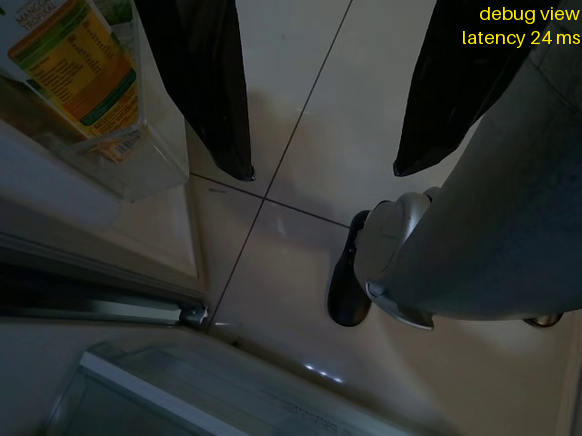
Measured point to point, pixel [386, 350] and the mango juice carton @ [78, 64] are 51.8 cm apart.
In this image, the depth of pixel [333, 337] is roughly 55.8 cm.
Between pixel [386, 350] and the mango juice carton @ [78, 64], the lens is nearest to the mango juice carton @ [78, 64].
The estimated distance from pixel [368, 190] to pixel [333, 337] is 24.5 cm.
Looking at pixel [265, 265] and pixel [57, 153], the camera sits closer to pixel [57, 153].
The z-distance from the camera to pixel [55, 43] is 20.4 cm.
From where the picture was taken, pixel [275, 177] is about 62.1 cm away.
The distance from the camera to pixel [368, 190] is 60.2 cm.
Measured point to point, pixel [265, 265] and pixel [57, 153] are 40.2 cm apart.
